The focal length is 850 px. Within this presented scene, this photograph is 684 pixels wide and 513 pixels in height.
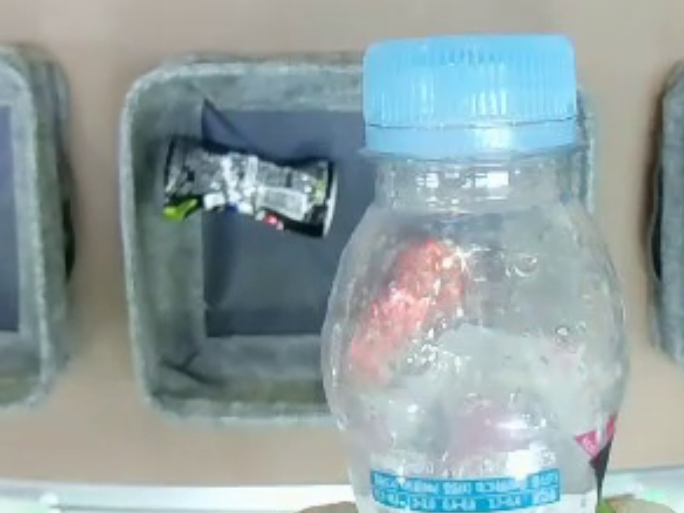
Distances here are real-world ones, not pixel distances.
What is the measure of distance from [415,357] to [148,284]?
45.8 centimetres

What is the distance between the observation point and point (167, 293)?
22.60 inches

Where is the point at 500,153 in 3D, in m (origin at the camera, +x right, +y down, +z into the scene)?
(0.020, -0.013, 0.104)

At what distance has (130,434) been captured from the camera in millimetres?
614

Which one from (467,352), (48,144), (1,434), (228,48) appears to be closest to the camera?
(467,352)

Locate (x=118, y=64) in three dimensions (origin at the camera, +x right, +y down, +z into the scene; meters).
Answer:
(-0.152, -0.127, 0.550)

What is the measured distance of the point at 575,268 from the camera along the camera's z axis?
0.105 meters

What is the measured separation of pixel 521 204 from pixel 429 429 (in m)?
0.030

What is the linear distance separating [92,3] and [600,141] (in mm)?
365

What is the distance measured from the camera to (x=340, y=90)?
21.69 inches

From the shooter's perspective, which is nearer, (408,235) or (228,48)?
(408,235)

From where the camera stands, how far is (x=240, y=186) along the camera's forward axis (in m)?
0.524

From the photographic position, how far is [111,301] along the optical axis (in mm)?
588

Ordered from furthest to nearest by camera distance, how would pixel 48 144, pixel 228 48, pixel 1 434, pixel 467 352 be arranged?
pixel 1 434
pixel 228 48
pixel 48 144
pixel 467 352

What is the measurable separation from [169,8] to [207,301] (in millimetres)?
200

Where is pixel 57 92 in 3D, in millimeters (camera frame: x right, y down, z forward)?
(-191, -107, 539)

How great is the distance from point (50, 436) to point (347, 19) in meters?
0.375

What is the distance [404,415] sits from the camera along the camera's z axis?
0.101 m

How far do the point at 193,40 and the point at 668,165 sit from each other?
13.14 inches

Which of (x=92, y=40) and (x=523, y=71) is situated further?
(x=92, y=40)

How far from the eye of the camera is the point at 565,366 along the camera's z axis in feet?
0.331

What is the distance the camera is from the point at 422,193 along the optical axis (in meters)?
0.106

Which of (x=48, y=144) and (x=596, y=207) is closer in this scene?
(x=48, y=144)
